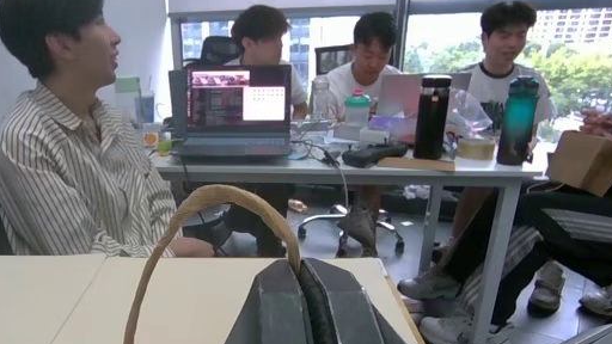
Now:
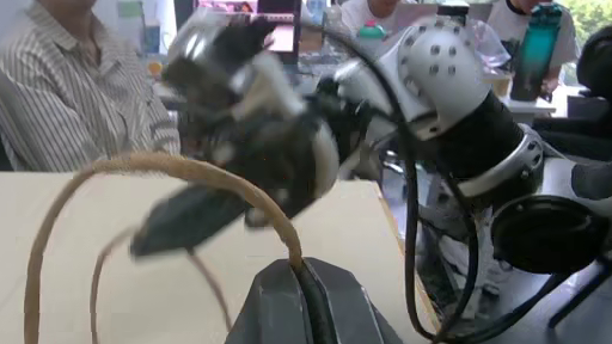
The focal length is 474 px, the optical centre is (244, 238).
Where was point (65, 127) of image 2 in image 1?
[64, 205]
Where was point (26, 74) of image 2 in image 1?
[28, 155]
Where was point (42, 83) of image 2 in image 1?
[43, 163]
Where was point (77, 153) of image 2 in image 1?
[76, 230]
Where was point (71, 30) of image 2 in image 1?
[75, 110]
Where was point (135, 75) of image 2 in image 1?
[133, 149]
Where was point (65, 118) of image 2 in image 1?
[65, 197]
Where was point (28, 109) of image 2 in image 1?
[29, 189]
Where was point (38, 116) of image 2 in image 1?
[39, 195]
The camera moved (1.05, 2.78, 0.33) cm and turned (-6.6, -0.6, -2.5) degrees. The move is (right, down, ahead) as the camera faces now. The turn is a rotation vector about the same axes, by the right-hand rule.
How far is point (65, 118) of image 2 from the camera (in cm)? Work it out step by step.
Match in image 1: (65, 197)
Lens distortion: small
Corrected for the turn = (65, 197) rotated by (6.6, 0.6, 2.5) degrees = (71, 134)
Parallax in y = 134 - 118 = 16 px
Pixels from centre = 134 - 238 = -104 px
Depth = (focal length * move down - pixels from centre * move ahead) / parallax = (474 * 2.78 - (-104) * 0.33) / 16 = (1317.72 - (-34.32)) / 16 = 1352.04 / 16 = 84.5 cm
